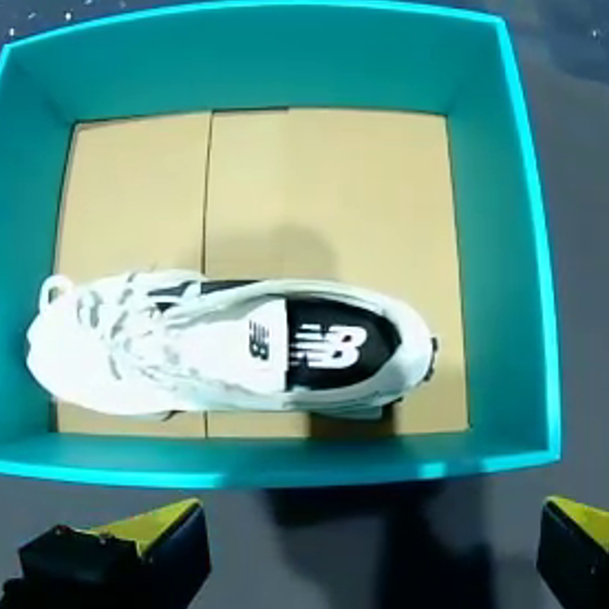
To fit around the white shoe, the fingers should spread 0.076 metres.
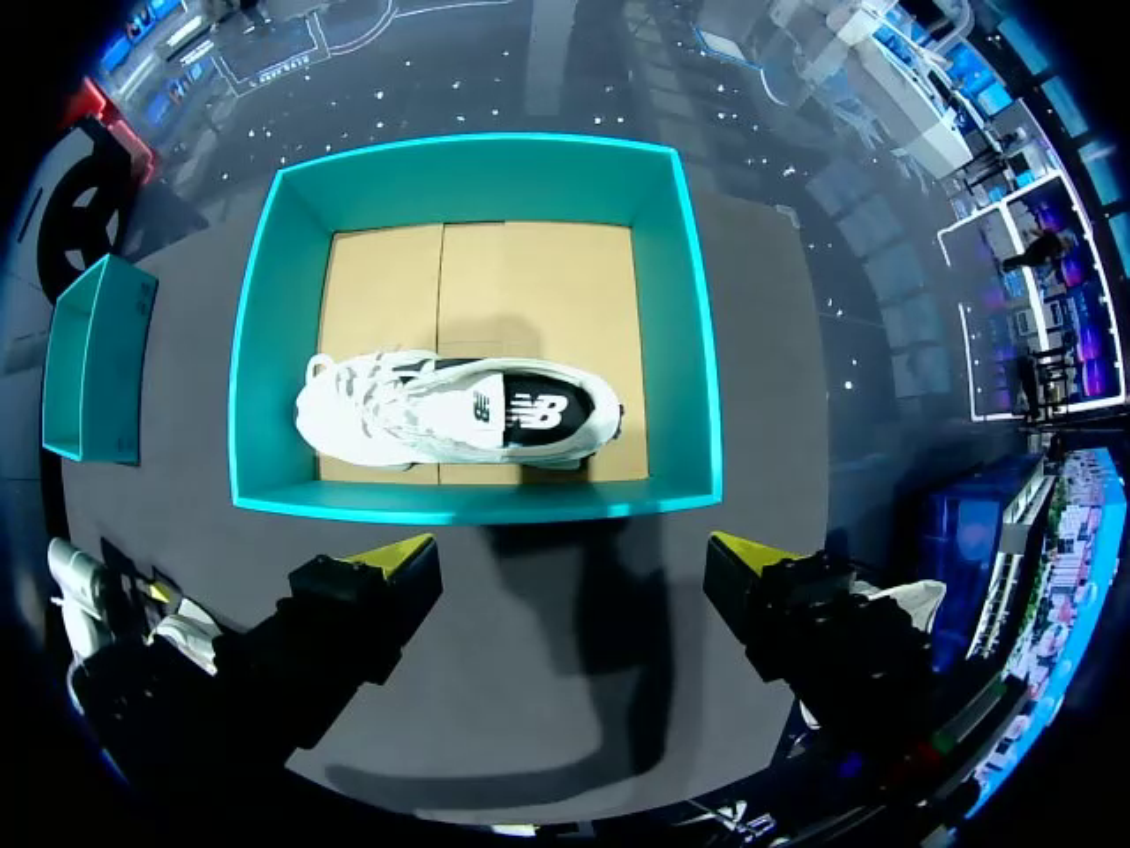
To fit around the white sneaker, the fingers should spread 0.076 metres.
